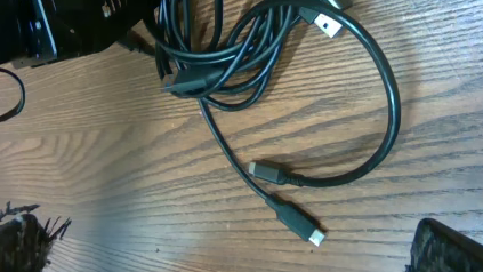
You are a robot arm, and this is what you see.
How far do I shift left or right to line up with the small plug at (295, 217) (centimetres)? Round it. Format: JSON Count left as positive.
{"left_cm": -4}
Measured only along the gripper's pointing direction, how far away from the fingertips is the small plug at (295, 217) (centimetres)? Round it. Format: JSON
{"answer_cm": 10}
